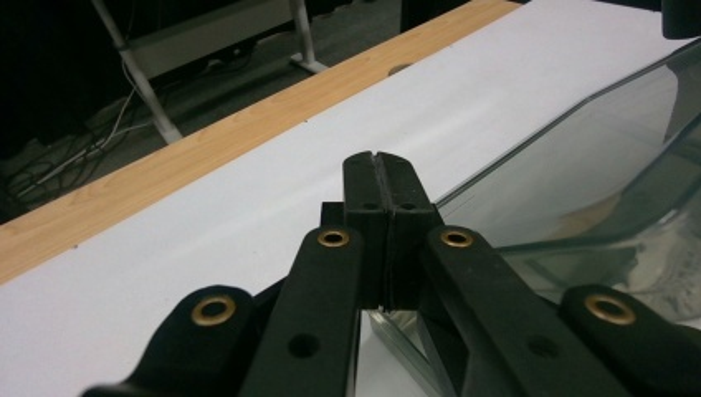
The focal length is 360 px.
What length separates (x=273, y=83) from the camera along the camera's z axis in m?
1.74

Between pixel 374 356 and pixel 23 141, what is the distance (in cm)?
192.1

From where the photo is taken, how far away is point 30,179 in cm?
138.0

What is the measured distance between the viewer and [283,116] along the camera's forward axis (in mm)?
375

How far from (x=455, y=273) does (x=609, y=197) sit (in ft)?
0.72

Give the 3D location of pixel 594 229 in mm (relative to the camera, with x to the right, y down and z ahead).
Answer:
(145, 18, 212)

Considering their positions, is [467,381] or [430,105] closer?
[467,381]

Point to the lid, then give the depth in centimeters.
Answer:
[579,166], 25.3 centimeters

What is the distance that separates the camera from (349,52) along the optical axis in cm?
184.9

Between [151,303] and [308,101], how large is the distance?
0.838 feet

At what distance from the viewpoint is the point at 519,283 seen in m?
0.07

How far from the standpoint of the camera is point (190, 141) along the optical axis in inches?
14.11

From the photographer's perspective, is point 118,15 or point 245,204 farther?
point 118,15

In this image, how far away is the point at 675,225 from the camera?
0.663 feet

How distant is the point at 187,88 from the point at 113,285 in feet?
5.93

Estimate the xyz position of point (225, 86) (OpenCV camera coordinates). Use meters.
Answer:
(-0.616, -0.551, 1.763)

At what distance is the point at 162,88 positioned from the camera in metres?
1.76

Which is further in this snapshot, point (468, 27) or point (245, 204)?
point (468, 27)
